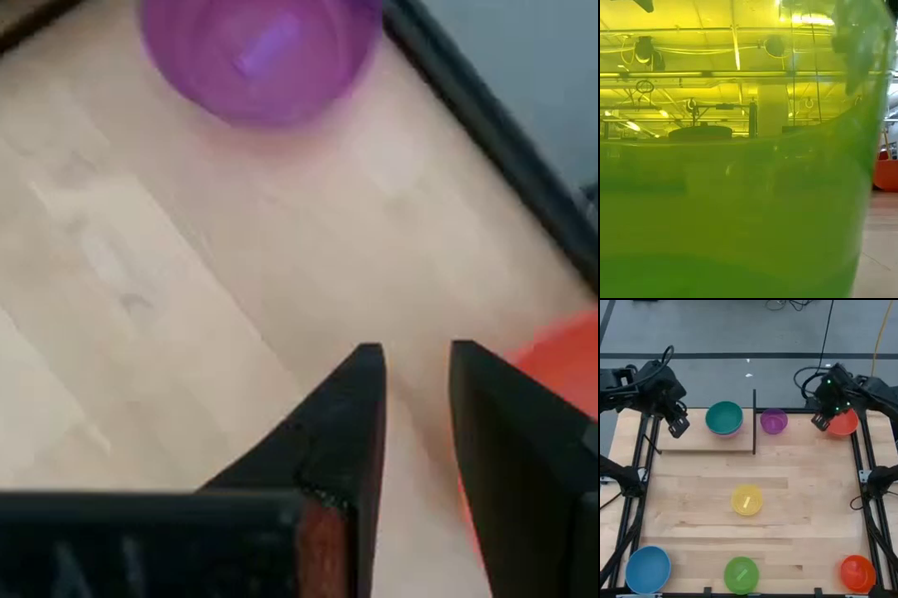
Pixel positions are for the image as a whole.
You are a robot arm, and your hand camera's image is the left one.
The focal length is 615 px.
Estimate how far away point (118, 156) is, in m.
0.324
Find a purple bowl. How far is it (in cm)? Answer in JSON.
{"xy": [261, 12], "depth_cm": 33.2}
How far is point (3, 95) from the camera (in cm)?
32.0
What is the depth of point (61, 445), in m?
0.307
